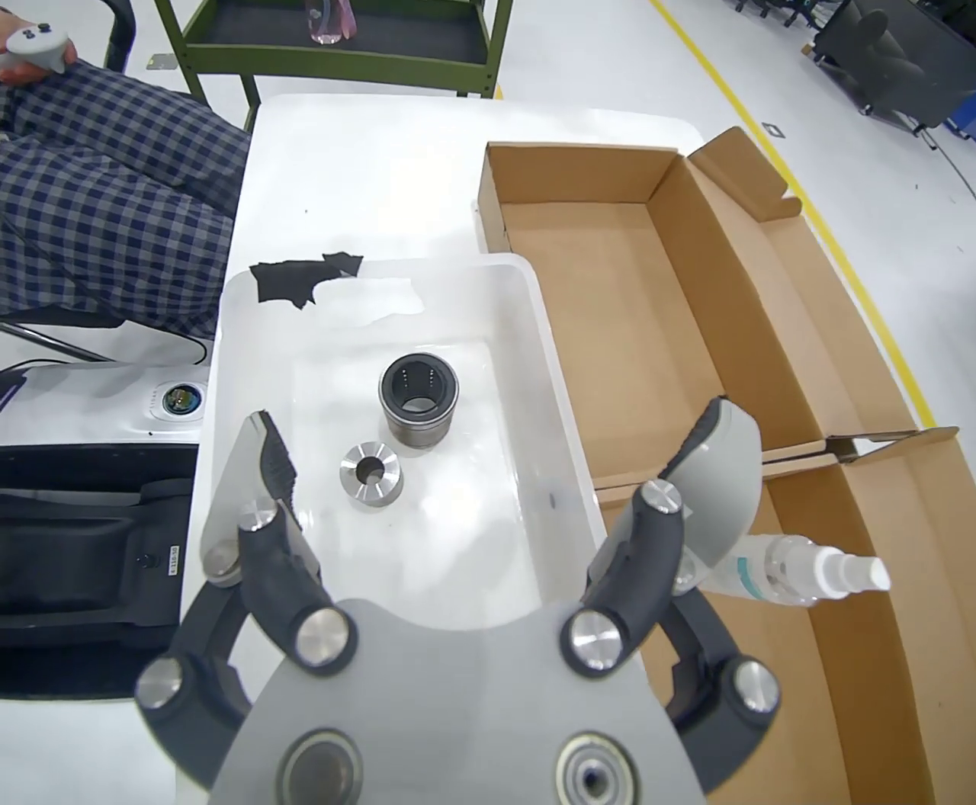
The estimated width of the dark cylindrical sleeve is 1.9 inches.
